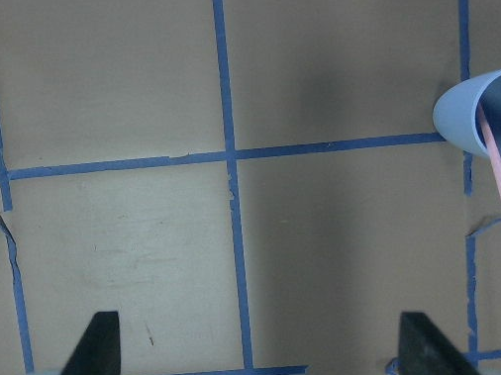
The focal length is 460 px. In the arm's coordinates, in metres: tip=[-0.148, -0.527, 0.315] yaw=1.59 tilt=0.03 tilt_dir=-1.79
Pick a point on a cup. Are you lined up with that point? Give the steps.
Cup: pixel (459, 112)
Going straight down, the gripper lands at: (243, 183)
Error right in the picture ~ 0.182 m
Error up in the picture ~ 0.072 m
Picture right, in the arm's axes = (cos(yaw), sin(yaw)) = (cos(1.59), sin(1.59)) = (-0.019, 1.000)
Picture up, in the arm's axes = (-sin(yaw), cos(yaw)) = (-1.000, -0.019)
Move = error right * picture right + error up * picture up = 0.182 * (-0.019, 1.000) + 0.072 * (-1.000, -0.019) = (-0.075, 0.181) m
Target = tip + move = (-0.148, -0.527) + (-0.075, 0.181) = (-0.223, -0.346) m
Length of the move = sqrt((-0.075)**2 + 0.181**2) = 0.196 m
Lined up (within 0.02 m)? 0.196 >= 0.02, so no
